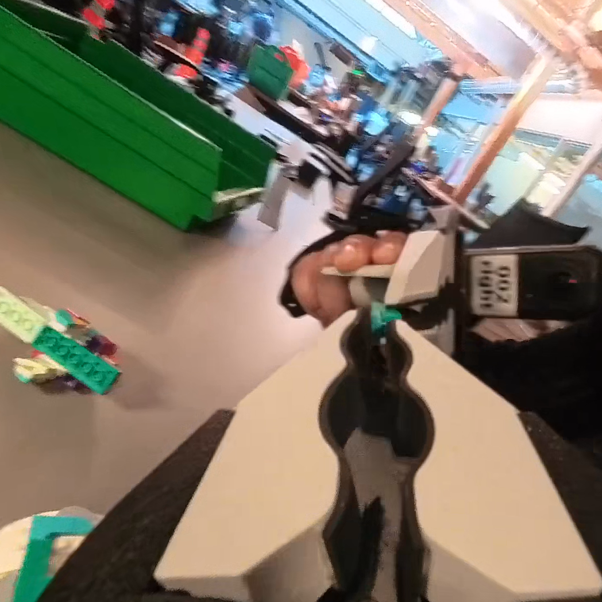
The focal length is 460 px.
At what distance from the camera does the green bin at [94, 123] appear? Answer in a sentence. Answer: The green bin at [94, 123] is at a depth of 21.4 in.
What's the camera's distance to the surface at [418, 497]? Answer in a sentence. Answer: The photo places the surface at [418, 497] at a depth of 2.8 in.
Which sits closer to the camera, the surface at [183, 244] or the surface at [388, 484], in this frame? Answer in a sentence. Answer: Of the two, the surface at [183, 244] and the surface at [388, 484], the one nearest the camera is the surface at [388, 484].
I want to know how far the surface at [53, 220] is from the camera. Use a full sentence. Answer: The camera's distance to the surface at [53, 220] comes out to 17.5 in.
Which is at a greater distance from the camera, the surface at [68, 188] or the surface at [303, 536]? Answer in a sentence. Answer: Out of the surface at [68, 188] and the surface at [303, 536], the one further from the camera is the surface at [68, 188].
